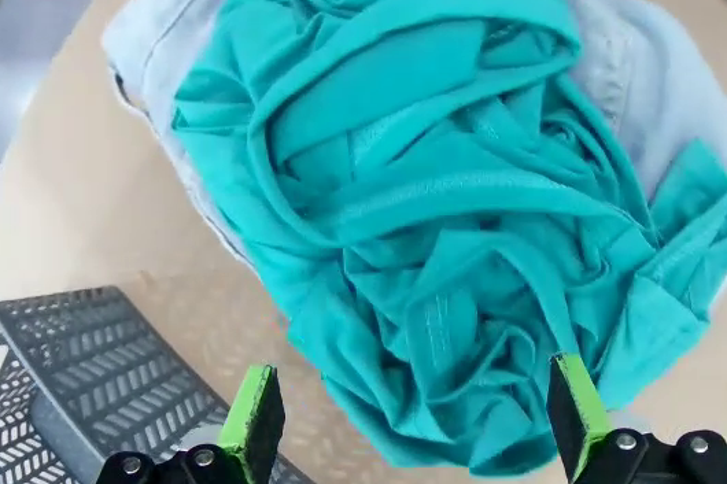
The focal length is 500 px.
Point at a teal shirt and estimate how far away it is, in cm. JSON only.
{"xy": [432, 191], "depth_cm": 15.6}
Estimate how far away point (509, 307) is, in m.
0.166
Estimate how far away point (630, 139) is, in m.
0.176
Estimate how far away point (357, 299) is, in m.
0.179
